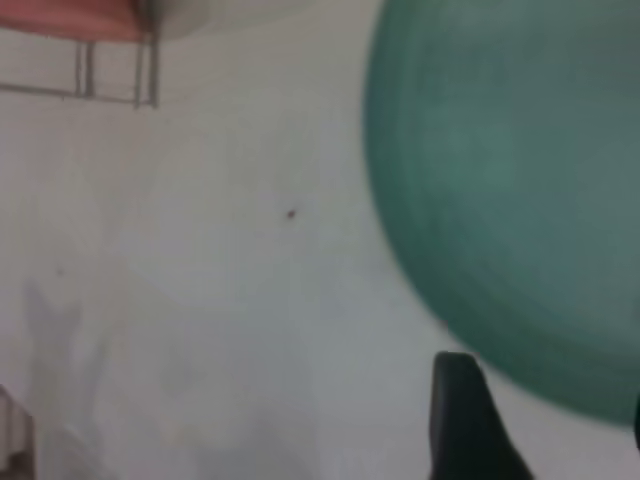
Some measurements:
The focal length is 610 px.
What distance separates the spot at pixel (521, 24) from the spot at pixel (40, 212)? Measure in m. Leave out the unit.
0.425

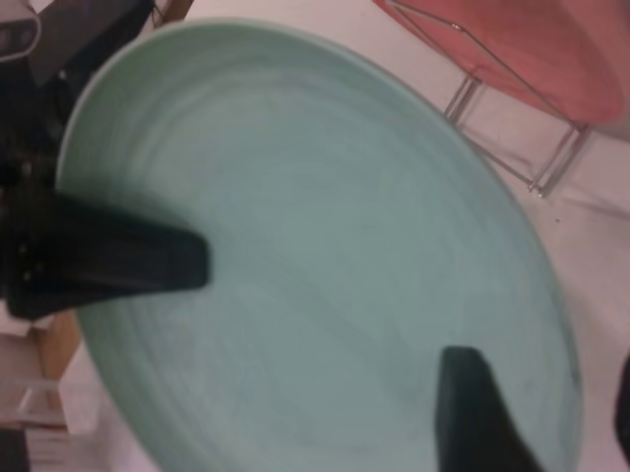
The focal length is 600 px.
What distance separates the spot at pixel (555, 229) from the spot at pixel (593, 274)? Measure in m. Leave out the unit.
0.031

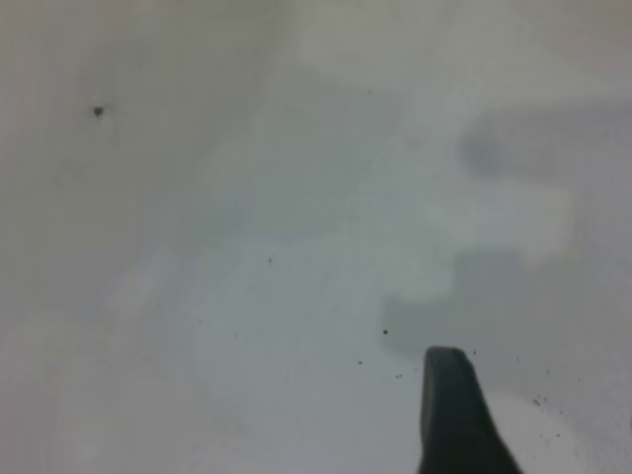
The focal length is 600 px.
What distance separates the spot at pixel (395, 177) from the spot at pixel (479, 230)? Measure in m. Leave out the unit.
0.039

